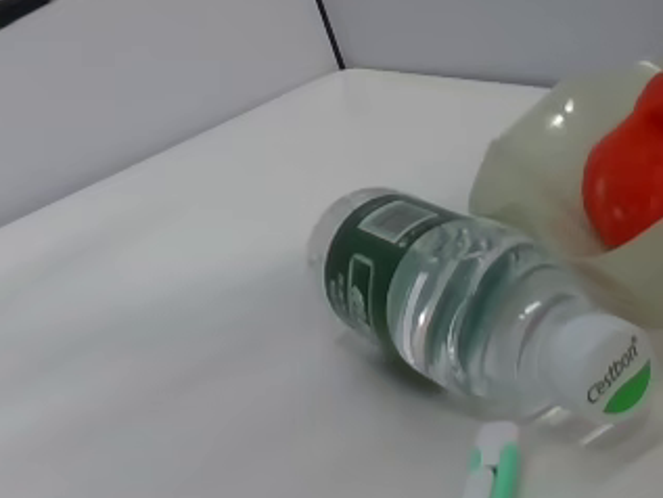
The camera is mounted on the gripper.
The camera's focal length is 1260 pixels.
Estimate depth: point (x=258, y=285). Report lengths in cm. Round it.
roughly 63 centimeters
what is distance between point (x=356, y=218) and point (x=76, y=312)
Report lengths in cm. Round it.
roughly 24 centimeters
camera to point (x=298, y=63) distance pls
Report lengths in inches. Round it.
roughly 38 inches
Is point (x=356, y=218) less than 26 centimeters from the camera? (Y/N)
N
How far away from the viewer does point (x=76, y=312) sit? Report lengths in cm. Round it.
roughly 68 centimeters
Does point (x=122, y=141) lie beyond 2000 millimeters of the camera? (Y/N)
N
